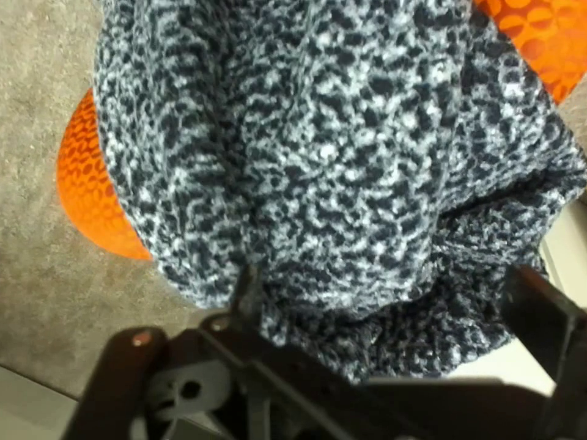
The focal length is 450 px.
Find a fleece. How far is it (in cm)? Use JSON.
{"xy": [328, 153], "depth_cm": 23.9}
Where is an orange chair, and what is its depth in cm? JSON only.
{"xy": [95, 195], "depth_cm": 39.8}
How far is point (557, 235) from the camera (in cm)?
106.5
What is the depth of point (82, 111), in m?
0.464
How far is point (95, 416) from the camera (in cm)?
8.5
